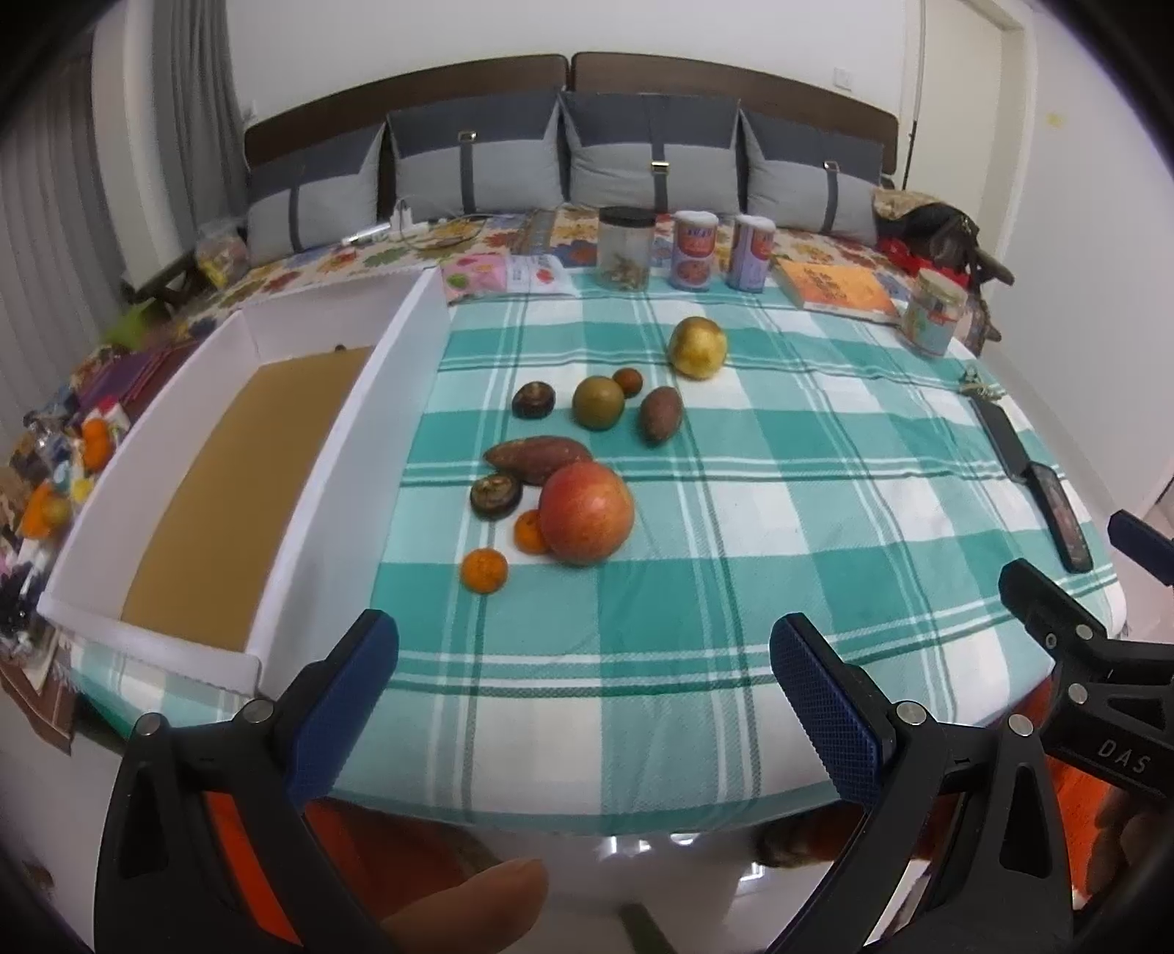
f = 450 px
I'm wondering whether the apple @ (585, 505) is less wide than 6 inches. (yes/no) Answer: Yes
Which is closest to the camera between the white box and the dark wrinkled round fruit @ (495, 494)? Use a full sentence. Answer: Of the white box and the dark wrinkled round fruit @ (495, 494), the camera is closer to the white box.
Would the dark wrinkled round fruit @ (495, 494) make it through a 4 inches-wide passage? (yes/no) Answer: Yes
